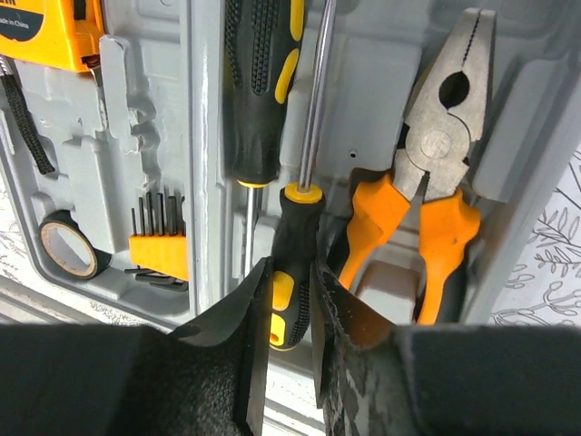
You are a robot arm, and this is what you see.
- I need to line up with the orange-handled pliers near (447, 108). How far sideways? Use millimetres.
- Right: 49 mm
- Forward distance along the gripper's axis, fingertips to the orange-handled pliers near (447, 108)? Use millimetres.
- Approximately 18 mm
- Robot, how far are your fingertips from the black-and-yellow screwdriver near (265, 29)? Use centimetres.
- Approximately 8.8 cm
